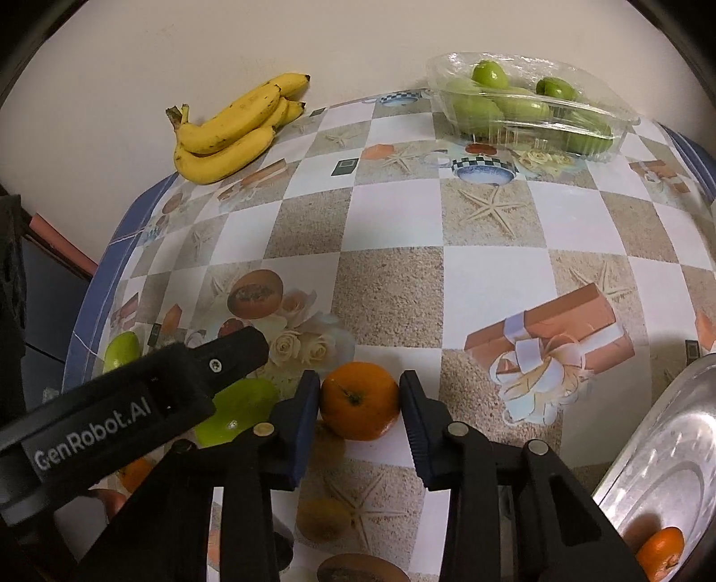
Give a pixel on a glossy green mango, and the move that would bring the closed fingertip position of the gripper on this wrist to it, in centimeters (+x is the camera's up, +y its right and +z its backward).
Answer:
[237, 410], offset (-1.7, -6.3, 0.3)

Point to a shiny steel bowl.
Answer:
(662, 452)

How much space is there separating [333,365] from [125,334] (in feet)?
0.740

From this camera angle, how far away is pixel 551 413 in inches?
4.00

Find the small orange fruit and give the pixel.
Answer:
(660, 553)

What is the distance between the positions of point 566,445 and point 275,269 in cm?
21.4

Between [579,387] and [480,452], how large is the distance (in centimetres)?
8.7

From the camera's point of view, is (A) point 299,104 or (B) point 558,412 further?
(A) point 299,104

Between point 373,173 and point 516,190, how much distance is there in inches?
4.38

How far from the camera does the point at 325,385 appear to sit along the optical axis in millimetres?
112

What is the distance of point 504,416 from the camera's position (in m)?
0.110

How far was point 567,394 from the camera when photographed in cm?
10.2

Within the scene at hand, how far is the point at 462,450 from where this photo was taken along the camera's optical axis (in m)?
0.066

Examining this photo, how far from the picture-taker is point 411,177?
18.8cm

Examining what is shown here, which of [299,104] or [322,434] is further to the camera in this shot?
[299,104]

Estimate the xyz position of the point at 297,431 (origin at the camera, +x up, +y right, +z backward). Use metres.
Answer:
(-0.038, -0.018, -0.076)

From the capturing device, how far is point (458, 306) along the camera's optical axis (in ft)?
0.457

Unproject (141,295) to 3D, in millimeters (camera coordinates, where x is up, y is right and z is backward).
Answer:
(16, -263, -260)

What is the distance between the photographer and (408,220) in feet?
0.563

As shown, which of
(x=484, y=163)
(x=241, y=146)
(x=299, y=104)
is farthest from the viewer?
(x=299, y=104)
